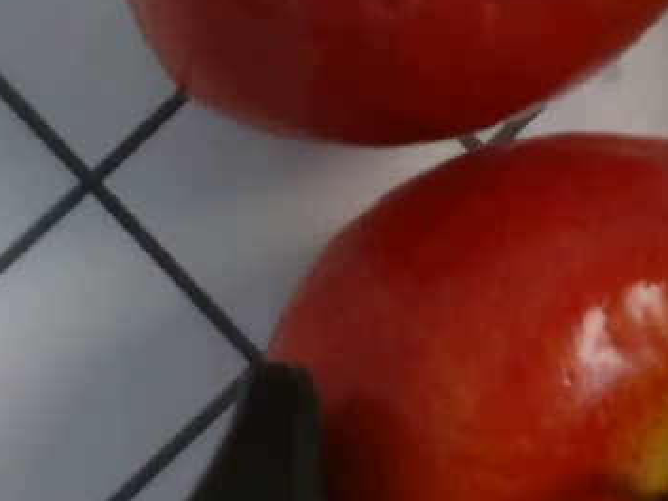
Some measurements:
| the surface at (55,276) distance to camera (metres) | 0.178 |
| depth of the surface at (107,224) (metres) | 0.178 |
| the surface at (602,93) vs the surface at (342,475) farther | surface at (602,93) |
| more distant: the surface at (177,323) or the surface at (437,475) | surface at (177,323) |
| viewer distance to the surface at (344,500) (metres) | 0.099 |
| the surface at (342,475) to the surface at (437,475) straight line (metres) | 0.010 |
